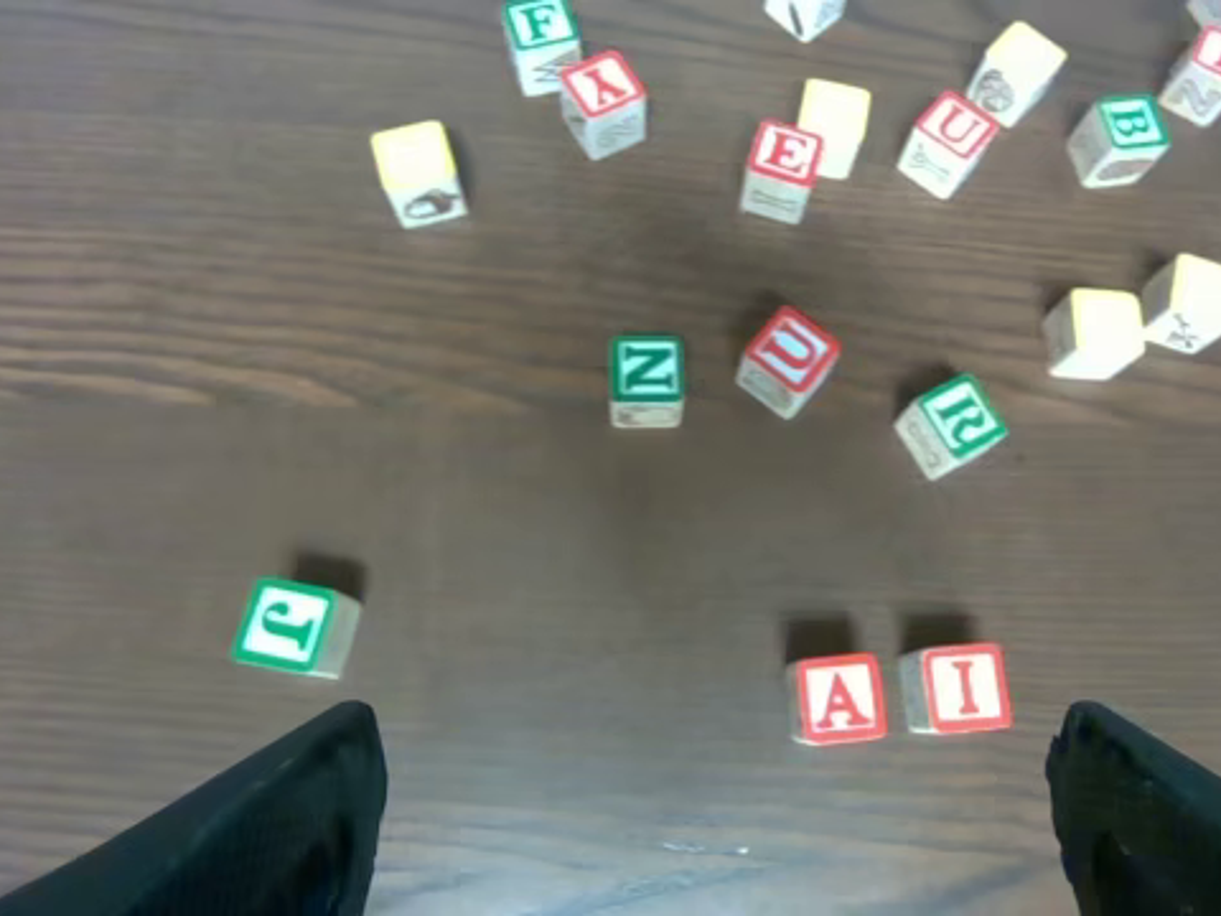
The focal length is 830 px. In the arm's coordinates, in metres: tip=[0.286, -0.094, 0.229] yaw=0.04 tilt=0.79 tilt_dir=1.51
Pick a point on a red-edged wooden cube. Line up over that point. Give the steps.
Red-edged wooden cube: pixel (838, 688)
Spot straight below the gripper: (643, 742)
Gap right in the image ≈ 0.070 m
Gap up in the image ≈ 0.019 m
Image right, in the arm's axes = (cos(yaw), sin(yaw)) = (cos(0.04), sin(0.04)) = (0.999, 0.040)
Image up, in the arm's axes = (-sin(yaw), cos(yaw)) = (-0.040, 0.999)
Move = gap right × image right + gap up × image up = 0.070 × (0.999, 0.040) + 0.019 × (-0.040, 0.999) = (0.069, 0.022) m
New position = tip + move = (0.286, -0.094) + (0.069, 0.022) = (0.355, -0.072) m
Length of the move = √(0.069² + 0.022²) = 0.072 m
Already lined up (within 0.02 m)? 0.072 ≥ 0.02, so no
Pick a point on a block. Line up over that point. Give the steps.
Block: pixel (301, 622)
Spot straight below the gripper: (643, 742)
Gap right in the image ≈ -0.124 m
Gap up in the image ≈ 0.039 m
Image right, in the arm's axes = (cos(yaw), sin(yaw)) = (cos(0.04), sin(0.04)) = (0.999, 0.040)
Image up, in the arm's axes = (-sin(yaw), cos(yaw)) = (-0.040, 0.999)
Move = gap right × image right + gap up × image up = -0.124 × (0.999, 0.040) + 0.039 × (-0.040, 0.999) = (-0.125, 0.034) m
New position = tip + move = (0.286, -0.094) + (-0.125, 0.034) = (0.161, -0.060) m
Length of the move = √((-0.125)² + 0.034²) = 0.130 m
Already lined up (within 0.02 m)? 0.130 ≥ 0.02, so no
